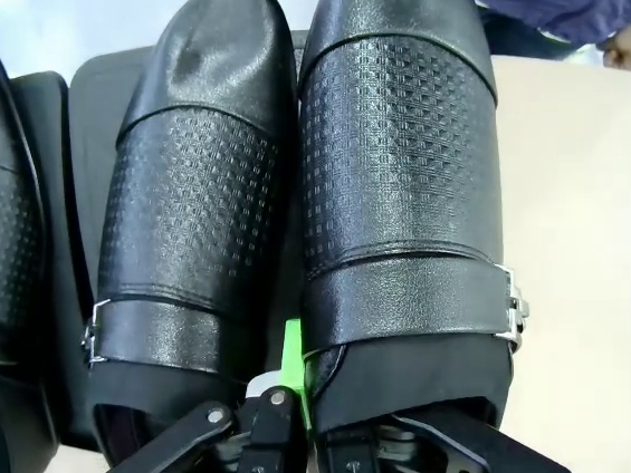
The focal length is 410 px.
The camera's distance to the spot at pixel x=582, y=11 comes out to 11.9 inches.
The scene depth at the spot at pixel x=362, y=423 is 3.6 inches.
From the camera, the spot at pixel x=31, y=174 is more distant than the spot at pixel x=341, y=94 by 2.5 inches.
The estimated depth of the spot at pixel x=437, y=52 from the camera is 4.5 inches.
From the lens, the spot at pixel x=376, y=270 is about 4.0 inches away.
